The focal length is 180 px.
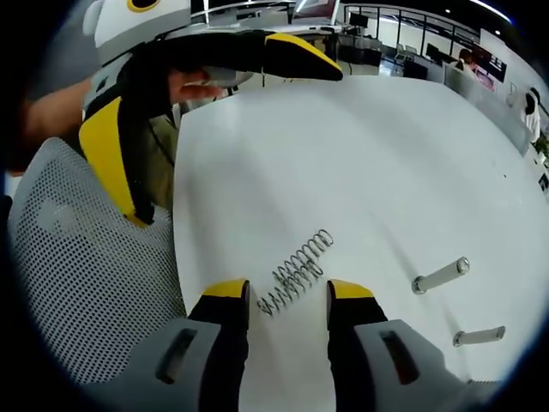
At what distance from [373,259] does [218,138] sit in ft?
0.834

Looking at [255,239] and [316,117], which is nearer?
[255,239]

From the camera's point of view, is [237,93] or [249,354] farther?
[237,93]

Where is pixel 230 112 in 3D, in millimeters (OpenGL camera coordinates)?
(-98, 171, -305)

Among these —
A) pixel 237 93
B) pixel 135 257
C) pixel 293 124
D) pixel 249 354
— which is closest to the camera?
pixel 249 354

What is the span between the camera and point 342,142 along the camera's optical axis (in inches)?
8.62

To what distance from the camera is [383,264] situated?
0.126m

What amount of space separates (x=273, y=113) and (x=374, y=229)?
0.785 ft

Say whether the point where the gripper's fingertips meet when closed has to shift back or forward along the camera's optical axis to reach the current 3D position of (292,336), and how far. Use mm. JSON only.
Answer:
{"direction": "back", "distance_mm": 22}

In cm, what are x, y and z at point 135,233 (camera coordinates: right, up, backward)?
(-14.7, -3.2, -13.7)

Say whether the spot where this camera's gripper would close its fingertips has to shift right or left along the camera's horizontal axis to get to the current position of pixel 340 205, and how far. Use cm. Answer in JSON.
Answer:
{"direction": "right", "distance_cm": 5.1}

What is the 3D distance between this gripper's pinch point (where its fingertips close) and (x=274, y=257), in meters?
0.025

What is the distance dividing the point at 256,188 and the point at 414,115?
0.355 meters

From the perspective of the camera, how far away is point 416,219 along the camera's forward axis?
144mm

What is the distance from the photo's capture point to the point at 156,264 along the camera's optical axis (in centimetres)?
14.0

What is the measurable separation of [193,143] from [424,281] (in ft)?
1.090

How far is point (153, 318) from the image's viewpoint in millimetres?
109

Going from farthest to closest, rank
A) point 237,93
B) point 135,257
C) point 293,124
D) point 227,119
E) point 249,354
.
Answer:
point 237,93 → point 227,119 → point 293,124 → point 135,257 → point 249,354

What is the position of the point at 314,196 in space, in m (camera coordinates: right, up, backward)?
(0.031, 0.006, -0.173)

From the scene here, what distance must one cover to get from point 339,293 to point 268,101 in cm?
33.9

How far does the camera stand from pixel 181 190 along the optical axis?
0.645ft

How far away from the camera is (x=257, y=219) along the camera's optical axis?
163 millimetres

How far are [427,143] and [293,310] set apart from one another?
0.304 m

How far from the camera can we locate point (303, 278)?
0.129 metres

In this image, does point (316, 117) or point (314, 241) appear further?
point (316, 117)

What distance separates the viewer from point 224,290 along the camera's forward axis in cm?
9.2

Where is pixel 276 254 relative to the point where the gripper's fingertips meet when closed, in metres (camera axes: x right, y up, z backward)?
(-0.008, 0.019, -0.017)
